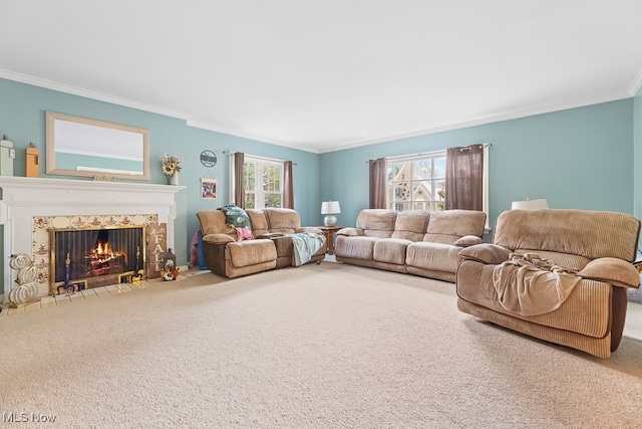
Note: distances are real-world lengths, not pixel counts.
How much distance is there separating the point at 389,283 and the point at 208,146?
385 cm

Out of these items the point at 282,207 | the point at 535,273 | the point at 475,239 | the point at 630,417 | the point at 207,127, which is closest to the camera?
the point at 630,417

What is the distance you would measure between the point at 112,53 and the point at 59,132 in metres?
1.53

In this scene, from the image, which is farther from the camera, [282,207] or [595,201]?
[282,207]

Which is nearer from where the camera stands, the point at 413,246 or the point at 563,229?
the point at 563,229

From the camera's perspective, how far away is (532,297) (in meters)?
2.05

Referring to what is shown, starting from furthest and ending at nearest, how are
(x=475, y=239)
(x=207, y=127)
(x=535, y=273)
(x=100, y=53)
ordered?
(x=207, y=127) → (x=475, y=239) → (x=100, y=53) → (x=535, y=273)

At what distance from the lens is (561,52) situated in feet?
8.86

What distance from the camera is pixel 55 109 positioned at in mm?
3453

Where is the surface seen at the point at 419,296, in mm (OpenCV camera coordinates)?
(1128, 939, 3217)

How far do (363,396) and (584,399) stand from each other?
116cm

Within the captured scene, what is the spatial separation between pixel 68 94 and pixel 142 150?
39.0 inches

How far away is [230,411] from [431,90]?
3851 millimetres

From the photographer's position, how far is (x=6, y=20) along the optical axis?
2252 millimetres

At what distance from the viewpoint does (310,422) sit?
4.33 feet

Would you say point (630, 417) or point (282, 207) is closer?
point (630, 417)

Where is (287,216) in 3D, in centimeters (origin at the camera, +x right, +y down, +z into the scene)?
(-66, 4, 553)

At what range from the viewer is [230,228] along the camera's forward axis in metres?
4.68

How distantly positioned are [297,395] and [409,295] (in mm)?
2086

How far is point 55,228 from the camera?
3.42 meters

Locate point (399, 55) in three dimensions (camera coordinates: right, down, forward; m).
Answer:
(0.77, -1.55, 2.75)

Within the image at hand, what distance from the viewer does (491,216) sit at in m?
4.66

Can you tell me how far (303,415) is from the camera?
53.6 inches
